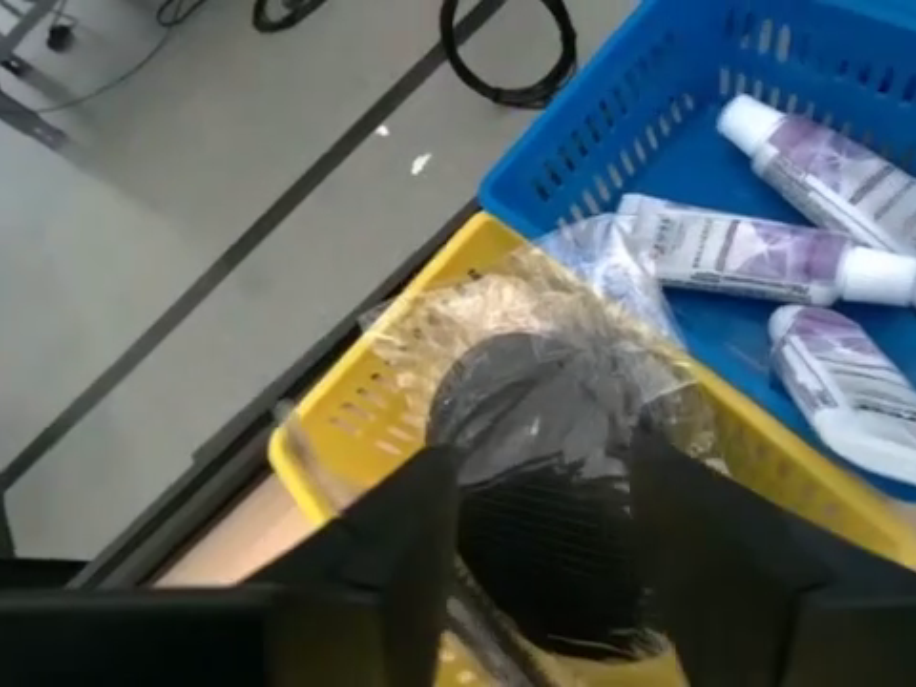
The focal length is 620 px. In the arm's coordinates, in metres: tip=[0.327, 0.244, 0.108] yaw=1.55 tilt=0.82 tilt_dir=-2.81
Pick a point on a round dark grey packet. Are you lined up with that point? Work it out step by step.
Round dark grey packet: pixel (539, 443)
Going straight down, the gripper lands at: (558, 473)
Gap right in the image ≈ -0.003 m
Gap up in the image ≈ 0.007 m
Image right, in the arm's axes = (cos(yaw), sin(yaw)) = (cos(1.55), sin(1.55)) = (0.021, 1.000)
Image up, in the arm's axes = (-sin(yaw), cos(yaw)) = (-1.000, 0.021)
Move = gap right × image right + gap up × image up = -0.003 × (0.021, 1.000) + 0.007 × (-1.000, 0.021) = (-0.007, -0.003) m
Target = tip + move = (0.327, 0.244) + (-0.007, -0.003) = (0.320, 0.241) m
Distance to move = √((-0.007)² + (-0.003)²) = 0.008 m
Lined up (within 0.02 m)? 0.008 < 0.02, so yes
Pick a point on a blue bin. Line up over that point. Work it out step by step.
Blue bin: pixel (779, 54)
Going straight down, the gripper lands at: (558, 473)
Gap right in the image ≈ 0.069 m
Gap up in the image ≈ 0.144 m
Image right, in the arm's axes = (cos(yaw), sin(yaw)) = (cos(1.55), sin(1.55)) = (0.021, 1.000)
Image up, in the arm's axes = (-sin(yaw), cos(yaw)) = (-1.000, 0.021)
Move = gap right × image right + gap up × image up = 0.069 × (0.021, 1.000) + 0.144 × (-1.000, 0.021) = (-0.143, 0.072) m
Target = tip + move = (0.327, 0.244) + (-0.143, 0.072) = (0.184, 0.316) m
Distance to move = √((-0.143)² + 0.072²) = 0.160 m
Lined up already (within 0.02 m)? 0.160 ≥ 0.02, so no
